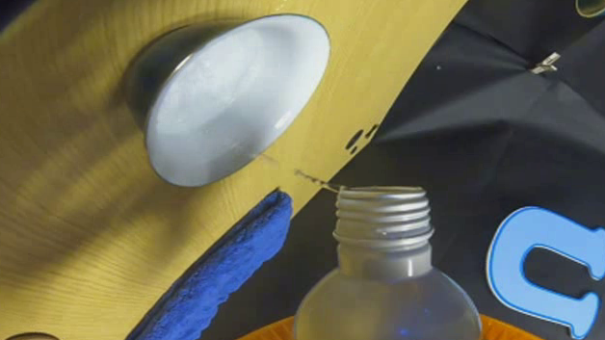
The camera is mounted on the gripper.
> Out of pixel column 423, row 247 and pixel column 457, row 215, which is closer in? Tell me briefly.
Pixel column 423, row 247 is in front.
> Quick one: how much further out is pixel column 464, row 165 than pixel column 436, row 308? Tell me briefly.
0.528 meters, approximately.
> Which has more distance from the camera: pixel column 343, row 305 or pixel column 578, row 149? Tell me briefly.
Pixel column 578, row 149.
